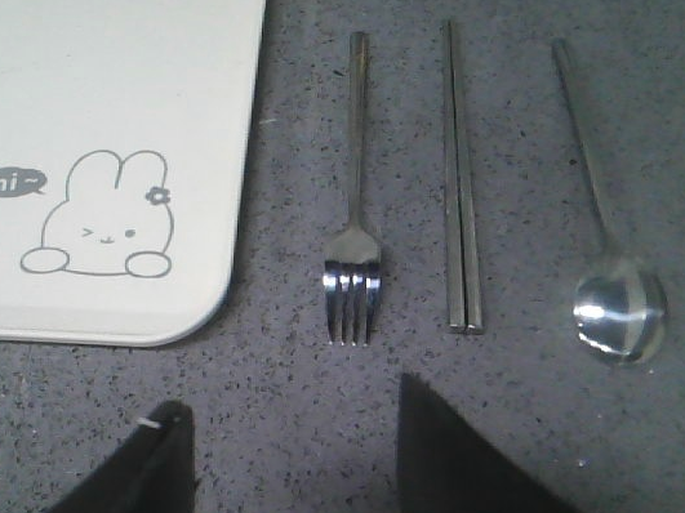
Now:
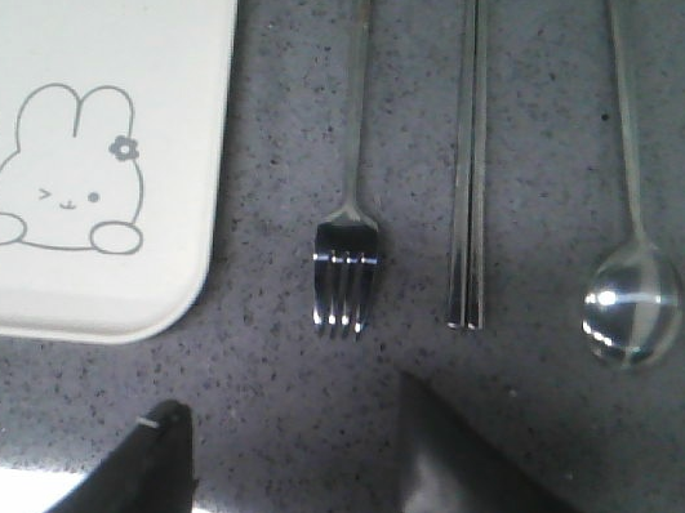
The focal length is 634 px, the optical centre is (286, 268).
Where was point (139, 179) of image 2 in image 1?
[170, 219]
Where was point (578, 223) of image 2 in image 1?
[560, 243]
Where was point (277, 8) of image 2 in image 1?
[288, 93]
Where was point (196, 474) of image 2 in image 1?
[216, 470]
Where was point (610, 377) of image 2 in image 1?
[609, 370]
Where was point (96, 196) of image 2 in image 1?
[132, 232]
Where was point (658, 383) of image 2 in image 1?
[656, 376]
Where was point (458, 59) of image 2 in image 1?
[440, 124]
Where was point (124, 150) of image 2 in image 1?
[158, 197]
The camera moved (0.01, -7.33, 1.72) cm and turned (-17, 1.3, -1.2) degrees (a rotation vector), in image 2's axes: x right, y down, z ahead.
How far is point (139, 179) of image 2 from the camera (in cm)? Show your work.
Same point in image 1: (170, 219)
Lens distortion: small
Without the rotation = (170, 219) rotated by (17, -1.3, 1.2) degrees = (149, 16)
Parallax in y = 16 - 179 = -163 px
Pixels from centre = 16 - 268 = -252 px
Depth = (focal length × move down - pixels from centre × move ahead) / parallax = (634 × (-7.33) - (-252) × 1.72) / (-163) = (-4647.22 - (-433.44)) / (-163) = -4213.78 / (-163) = 25.9 cm
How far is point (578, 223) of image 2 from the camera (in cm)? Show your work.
Same point in image 1: (560, 243)
Lens distortion: small
Without the rotation = (560, 243) rotated by (17, -1.3, 1.2) degrees = (560, 54)
Parallax in y = 54 - 223 = -169 px
Pixels from centre = 54 - 268 = -214 px
Depth = (focal length × move down - pixels from centre × move ahead) / parallax = (634 × (-7.33) - (-214) × 1.72) / (-169) = (-4647.22 - (-368.08)) / (-169) = -4279.14 / (-169) = 25.3 cm
